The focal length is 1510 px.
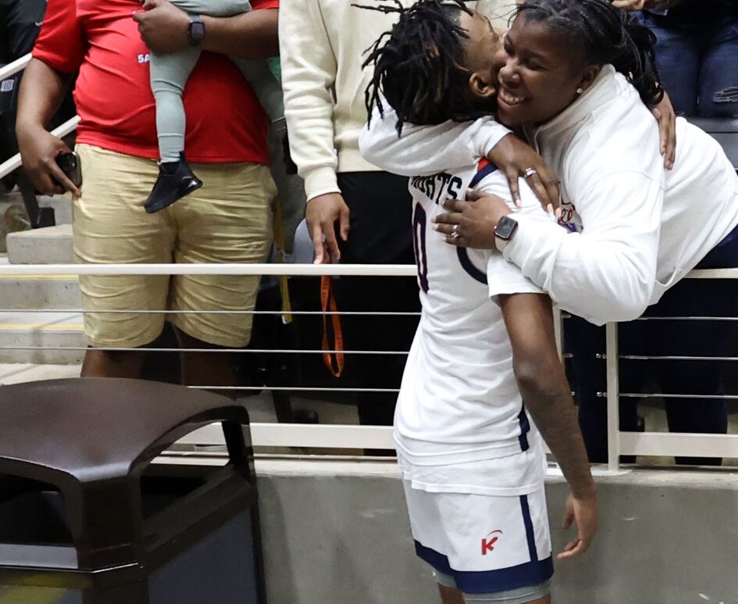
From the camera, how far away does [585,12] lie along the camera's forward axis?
9.28ft

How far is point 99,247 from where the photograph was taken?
410 cm

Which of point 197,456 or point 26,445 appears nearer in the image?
point 26,445

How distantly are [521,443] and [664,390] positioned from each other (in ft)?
2.16

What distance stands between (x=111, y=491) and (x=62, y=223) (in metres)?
3.37

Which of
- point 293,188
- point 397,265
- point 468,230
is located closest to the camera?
point 468,230

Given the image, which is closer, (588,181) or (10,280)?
(588,181)

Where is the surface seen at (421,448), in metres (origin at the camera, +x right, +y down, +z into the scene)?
(0.11, 0.30, 3.12)

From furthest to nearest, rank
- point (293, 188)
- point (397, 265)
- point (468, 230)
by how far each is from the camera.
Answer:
point (293, 188)
point (397, 265)
point (468, 230)

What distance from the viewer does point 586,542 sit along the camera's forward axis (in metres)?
3.04

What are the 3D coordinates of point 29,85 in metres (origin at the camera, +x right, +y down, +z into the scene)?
(-0.93, -0.59, 4.31)

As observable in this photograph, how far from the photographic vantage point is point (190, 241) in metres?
4.16

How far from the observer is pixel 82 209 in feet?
13.6

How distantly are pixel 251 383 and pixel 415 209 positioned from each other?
1605mm

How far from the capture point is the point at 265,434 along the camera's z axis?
154 inches

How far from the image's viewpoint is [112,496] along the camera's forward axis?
310cm

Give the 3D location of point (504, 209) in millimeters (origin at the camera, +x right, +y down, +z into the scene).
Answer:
(251, -172, 2805)

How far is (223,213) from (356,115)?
1.85ft

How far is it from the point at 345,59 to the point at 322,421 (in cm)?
140

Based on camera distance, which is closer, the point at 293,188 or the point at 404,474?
the point at 404,474

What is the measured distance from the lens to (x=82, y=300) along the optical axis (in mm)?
4633

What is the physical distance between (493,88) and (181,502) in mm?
1162

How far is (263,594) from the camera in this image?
3694 mm
